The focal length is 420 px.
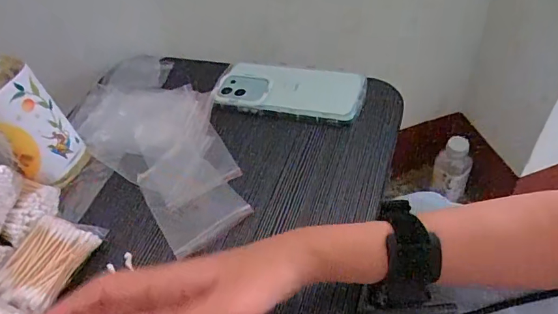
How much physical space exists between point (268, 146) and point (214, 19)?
0.240m

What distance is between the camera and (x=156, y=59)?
543 millimetres

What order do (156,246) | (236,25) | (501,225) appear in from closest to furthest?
(501,225)
(156,246)
(236,25)

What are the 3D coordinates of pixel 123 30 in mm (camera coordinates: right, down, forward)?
(-228, -185, 616)

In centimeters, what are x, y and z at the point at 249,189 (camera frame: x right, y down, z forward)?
(-2.8, 3.2, 40.3)

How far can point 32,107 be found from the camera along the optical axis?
377 mm

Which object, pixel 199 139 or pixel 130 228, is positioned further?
pixel 199 139

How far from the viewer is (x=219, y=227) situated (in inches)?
14.43

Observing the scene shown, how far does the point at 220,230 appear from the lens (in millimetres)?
365

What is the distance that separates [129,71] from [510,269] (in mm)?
464

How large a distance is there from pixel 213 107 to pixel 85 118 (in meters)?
0.149

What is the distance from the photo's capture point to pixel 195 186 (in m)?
0.402

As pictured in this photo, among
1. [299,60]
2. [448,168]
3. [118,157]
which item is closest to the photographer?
[118,157]

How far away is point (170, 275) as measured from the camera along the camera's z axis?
0.780ft

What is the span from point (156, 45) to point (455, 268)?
0.522 meters

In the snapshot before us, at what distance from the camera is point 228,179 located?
0.404 m

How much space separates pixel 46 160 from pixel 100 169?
4.9cm

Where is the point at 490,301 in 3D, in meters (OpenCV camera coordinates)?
(0.158, 0.108, 0.313)

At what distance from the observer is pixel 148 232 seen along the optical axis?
0.378 meters

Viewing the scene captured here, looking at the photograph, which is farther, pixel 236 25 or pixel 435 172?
pixel 435 172

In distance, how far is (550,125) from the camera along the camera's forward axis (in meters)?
0.672

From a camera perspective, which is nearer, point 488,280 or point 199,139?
point 488,280

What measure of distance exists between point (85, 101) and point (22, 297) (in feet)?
0.797
